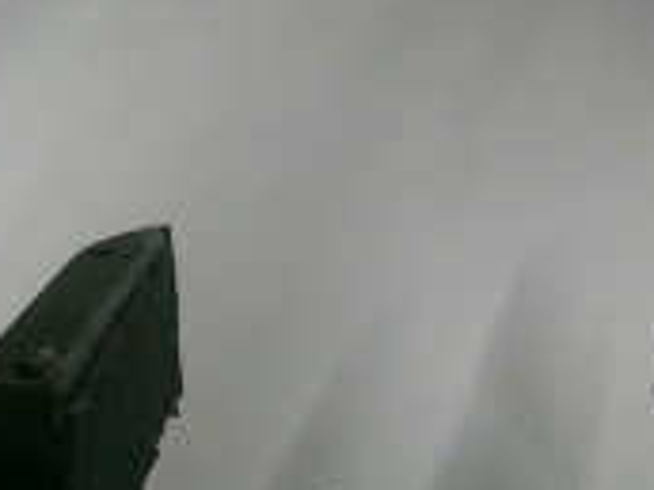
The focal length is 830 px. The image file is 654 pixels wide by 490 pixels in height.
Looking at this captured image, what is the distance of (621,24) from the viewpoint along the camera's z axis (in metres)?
0.203

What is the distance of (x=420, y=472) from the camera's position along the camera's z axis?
0.453 feet

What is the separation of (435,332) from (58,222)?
0.076 m

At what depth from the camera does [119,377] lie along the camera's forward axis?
3.13 inches

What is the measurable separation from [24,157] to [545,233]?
108 mm

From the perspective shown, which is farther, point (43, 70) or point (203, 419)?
point (43, 70)

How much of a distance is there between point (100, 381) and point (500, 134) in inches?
5.01

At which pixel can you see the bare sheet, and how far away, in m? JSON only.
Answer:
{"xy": [313, 20], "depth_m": 0.200}

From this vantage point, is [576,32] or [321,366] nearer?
[321,366]

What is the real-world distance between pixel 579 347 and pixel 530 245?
2.4cm

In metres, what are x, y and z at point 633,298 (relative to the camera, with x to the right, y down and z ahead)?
(0.060, 0.010, 0.159)

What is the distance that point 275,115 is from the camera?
182 millimetres

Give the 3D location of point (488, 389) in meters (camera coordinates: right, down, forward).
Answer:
(0.029, 0.026, 0.147)

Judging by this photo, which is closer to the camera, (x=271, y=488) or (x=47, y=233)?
(x=271, y=488)

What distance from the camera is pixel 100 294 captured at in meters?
0.083

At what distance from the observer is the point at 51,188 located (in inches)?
6.65

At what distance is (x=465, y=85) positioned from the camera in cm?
18.9

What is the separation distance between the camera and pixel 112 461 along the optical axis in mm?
77
